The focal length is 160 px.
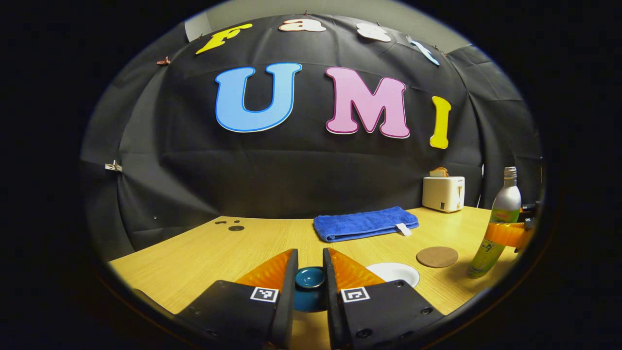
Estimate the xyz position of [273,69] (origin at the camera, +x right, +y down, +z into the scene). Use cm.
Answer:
(-13.1, -45.4, 42.4)

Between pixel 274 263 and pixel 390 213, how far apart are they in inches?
20.00

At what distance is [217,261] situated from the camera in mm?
228

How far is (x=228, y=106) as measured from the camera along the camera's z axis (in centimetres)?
43.3

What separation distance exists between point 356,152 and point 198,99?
2.146 feet

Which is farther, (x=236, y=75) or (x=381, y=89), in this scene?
(x=381, y=89)

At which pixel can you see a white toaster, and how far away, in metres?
[443, 193], 0.462 metres

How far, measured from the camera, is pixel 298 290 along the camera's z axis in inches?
3.47

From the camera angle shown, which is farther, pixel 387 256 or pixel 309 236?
pixel 309 236

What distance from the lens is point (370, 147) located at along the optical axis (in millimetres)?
529

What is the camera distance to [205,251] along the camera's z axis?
0.850ft

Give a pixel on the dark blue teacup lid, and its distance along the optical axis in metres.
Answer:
(310, 281), 0.095 metres

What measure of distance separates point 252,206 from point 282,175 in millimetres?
181

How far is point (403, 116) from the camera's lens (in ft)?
1.637

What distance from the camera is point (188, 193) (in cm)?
48.8

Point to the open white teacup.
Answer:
[392,273]

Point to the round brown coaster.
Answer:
[437, 256]

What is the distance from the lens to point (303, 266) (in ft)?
0.810

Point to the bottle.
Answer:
(504, 206)

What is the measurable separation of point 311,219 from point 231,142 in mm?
432

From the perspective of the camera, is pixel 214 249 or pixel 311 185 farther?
pixel 311 185

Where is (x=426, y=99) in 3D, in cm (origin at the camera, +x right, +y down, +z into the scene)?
(54.4, -41.6, 47.6)

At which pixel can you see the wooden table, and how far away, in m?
(204, 253), 0.249 m
